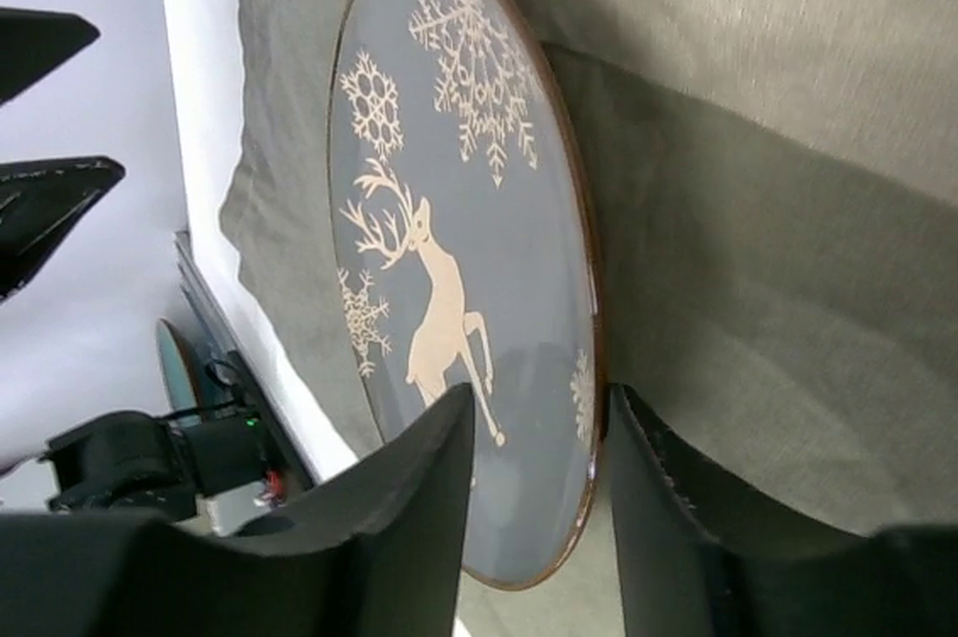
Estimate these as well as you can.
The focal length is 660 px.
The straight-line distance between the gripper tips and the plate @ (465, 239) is 9.0 cm.
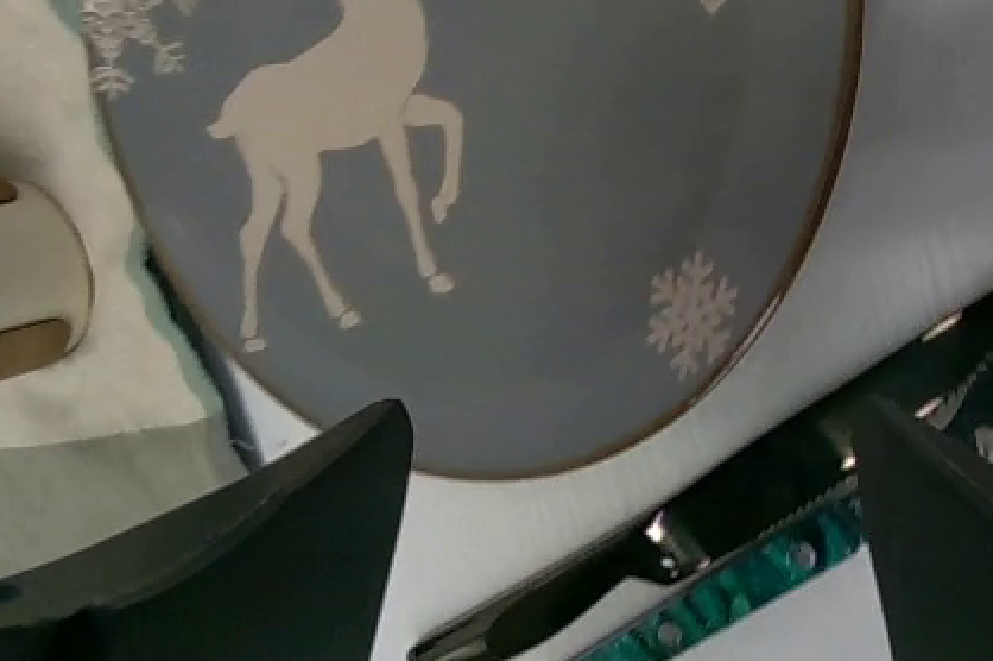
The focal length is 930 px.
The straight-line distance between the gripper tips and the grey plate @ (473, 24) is 11.2 cm.
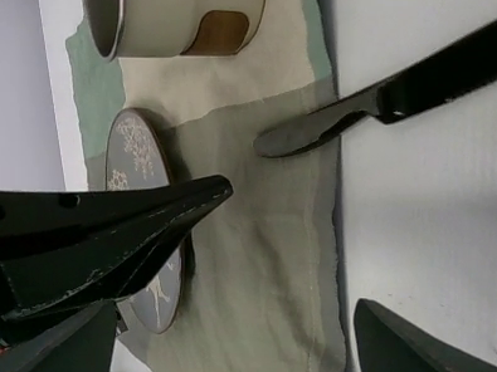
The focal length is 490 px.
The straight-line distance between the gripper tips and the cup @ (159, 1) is 16.9 cm.
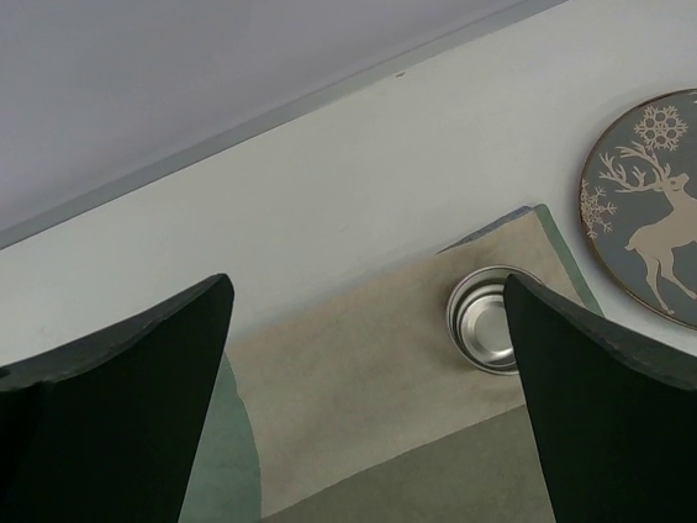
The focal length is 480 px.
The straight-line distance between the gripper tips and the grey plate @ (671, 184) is 37.8 cm.
